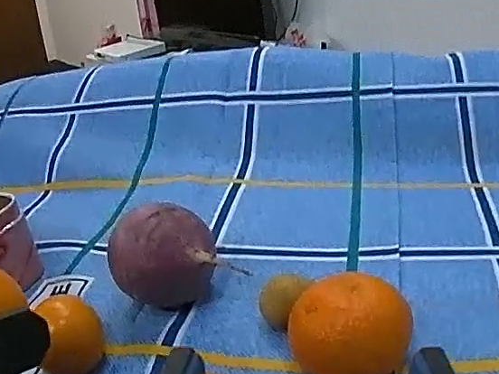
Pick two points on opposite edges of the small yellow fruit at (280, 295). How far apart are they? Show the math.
Actual span: about 2.4 cm
Endpoints: (266, 322), (293, 273)
Apparent span = sqrt((293 - 266)^2 + (322 - 273)^2) = 56 px
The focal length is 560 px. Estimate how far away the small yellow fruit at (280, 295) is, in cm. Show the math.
Depth = focal length * actual span / apparent span = 560 * 2.4 / 56 = 24.0 cm
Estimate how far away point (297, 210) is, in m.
0.33
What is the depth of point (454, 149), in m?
0.36
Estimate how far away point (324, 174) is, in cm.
36.9
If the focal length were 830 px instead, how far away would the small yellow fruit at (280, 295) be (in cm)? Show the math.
Depth = focal length * actual span / apparent span = 830 * 2.4 / 56 = 35.6 cm
